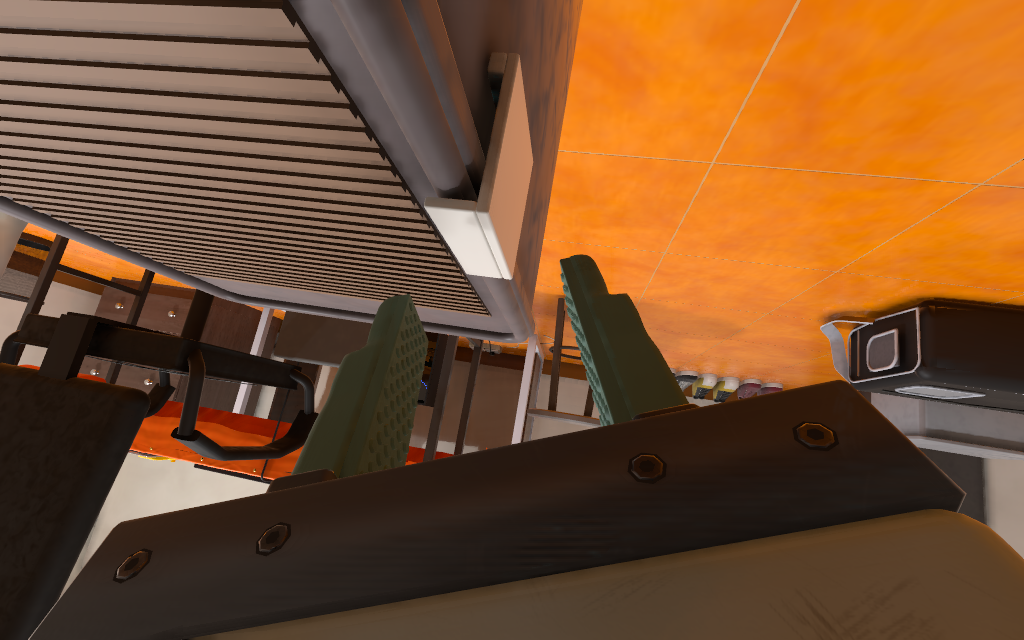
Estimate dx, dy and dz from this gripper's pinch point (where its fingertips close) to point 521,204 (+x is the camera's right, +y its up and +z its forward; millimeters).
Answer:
(11, 41, 34)

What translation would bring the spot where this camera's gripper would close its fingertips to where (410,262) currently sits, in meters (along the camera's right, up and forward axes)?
(-0.042, 0.022, 0.068)

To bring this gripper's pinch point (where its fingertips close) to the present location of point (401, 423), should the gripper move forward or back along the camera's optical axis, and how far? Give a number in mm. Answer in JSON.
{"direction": "back", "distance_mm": 37}

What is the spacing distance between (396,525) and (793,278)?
1.28 m

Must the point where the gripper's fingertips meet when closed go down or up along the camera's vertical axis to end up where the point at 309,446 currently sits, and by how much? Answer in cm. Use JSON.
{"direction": "down", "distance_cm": 3.2}

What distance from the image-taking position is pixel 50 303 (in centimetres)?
273.7

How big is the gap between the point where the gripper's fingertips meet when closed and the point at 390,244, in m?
0.07

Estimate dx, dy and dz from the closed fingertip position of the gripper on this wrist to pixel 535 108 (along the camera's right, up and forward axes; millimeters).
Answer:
(20, 108, 96)

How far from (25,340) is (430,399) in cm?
168.0

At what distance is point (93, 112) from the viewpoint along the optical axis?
0.437ft

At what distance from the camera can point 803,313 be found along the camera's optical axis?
1.35 meters

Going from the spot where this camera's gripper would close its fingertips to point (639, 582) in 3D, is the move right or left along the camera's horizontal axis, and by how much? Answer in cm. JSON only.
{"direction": "right", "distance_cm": 2.0}

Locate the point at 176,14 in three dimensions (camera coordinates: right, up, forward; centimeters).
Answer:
(-6.6, 6.0, 9.0)

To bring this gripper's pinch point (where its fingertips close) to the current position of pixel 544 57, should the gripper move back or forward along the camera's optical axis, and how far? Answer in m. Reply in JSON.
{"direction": "forward", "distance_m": 0.102}

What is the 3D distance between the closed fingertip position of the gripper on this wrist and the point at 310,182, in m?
0.07

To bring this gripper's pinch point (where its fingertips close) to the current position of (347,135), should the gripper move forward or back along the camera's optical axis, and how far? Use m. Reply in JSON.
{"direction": "back", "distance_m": 0.030}

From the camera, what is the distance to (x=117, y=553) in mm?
66

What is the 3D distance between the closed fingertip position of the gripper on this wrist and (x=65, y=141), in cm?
15.4

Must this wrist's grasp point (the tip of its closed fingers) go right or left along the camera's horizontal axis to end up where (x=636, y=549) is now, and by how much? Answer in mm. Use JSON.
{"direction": "right", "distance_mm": 20}

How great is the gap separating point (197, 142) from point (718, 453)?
0.535 feet
